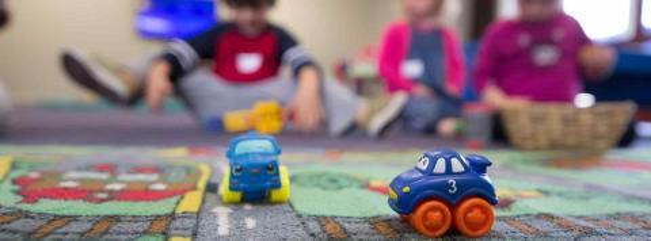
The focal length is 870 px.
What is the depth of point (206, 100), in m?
2.216
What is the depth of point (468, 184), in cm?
123.2
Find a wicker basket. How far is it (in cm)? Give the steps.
Pixel: (568, 126)
Opposite edges: (506, 129), (628, 123)
Span in pixels = √((628 − 506)² + (129 − 123)²) = 122 px
Actual span ≈ 27.0 cm
Distance = focal length × actual span / span in pixels = 870 × 27.0 / 122 = 192.5 cm
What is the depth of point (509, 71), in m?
2.235
